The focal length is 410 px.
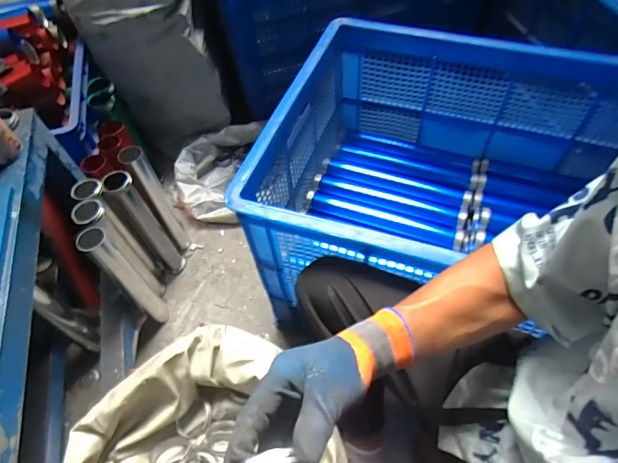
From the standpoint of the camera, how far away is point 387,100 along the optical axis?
0.97 m

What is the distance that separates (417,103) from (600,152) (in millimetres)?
397

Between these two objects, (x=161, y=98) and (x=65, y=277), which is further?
(x=161, y=98)

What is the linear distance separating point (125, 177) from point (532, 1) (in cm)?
105.6

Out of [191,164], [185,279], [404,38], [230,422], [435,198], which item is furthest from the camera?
[191,164]

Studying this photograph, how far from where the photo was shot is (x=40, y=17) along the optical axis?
3.364 ft

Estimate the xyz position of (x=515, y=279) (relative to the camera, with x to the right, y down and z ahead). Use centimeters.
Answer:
(20.3, 4.7, 40.7)

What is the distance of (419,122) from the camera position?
989 millimetres

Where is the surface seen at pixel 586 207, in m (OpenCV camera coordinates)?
(0.214, -0.019, 0.319)

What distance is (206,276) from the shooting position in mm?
1120

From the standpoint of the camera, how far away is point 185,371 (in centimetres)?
59.4

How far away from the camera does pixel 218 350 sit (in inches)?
24.06

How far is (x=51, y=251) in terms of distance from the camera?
3.179 feet

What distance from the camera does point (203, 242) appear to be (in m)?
1.19

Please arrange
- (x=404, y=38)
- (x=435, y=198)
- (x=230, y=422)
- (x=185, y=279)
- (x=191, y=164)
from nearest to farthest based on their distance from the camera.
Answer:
(x=230, y=422)
(x=404, y=38)
(x=435, y=198)
(x=185, y=279)
(x=191, y=164)

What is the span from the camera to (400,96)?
3.134ft

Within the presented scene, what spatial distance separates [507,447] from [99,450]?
0.52 metres

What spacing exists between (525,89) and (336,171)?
43.5 centimetres

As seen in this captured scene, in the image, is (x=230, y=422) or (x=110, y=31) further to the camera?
(x=110, y=31)

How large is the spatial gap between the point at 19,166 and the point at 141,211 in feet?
0.92

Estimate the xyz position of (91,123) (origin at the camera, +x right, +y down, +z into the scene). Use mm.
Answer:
(-532, -264, 1010)

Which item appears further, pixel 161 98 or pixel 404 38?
pixel 161 98

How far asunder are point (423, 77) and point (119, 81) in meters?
0.82
